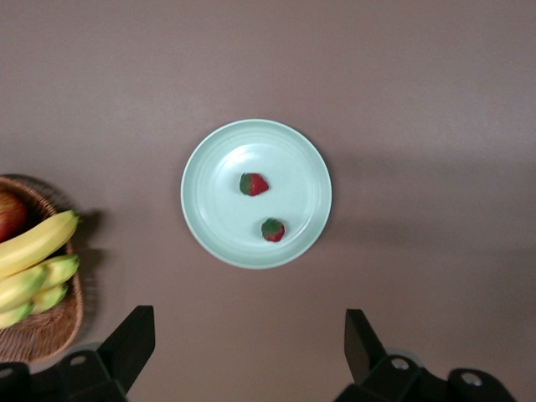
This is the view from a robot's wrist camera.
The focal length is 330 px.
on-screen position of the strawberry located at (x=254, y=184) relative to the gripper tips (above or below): Above
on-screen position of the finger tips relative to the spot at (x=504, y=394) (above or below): Above
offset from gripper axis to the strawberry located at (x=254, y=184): Left: 0.011 m, up: 0.065 m
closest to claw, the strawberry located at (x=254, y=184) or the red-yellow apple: The strawberry
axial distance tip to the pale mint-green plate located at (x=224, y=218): 0.290 m
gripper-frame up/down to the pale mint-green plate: Up: 0.018 m
